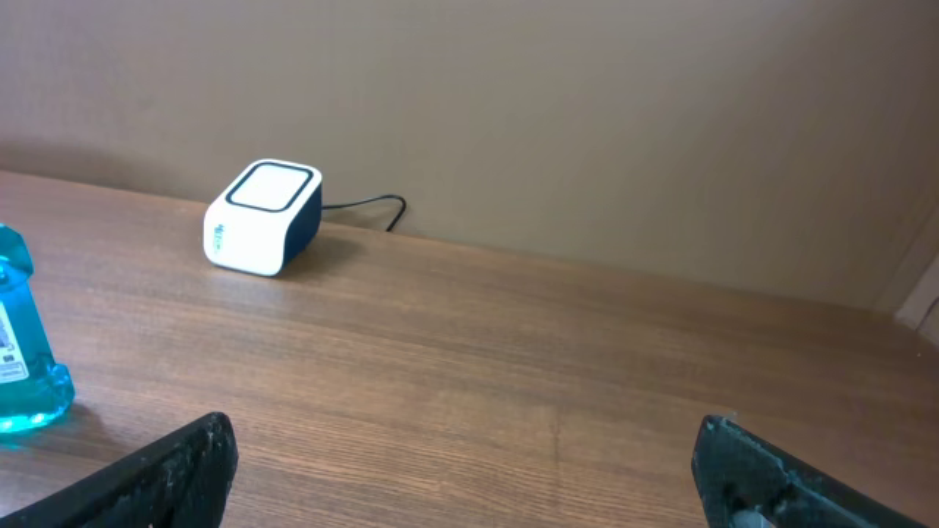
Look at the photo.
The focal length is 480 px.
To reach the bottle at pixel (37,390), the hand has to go left.
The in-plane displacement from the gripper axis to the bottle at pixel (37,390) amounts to 10.1 in to the left and 4.6 in down.
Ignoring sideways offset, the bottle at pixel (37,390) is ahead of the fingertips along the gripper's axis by 5.9 in.
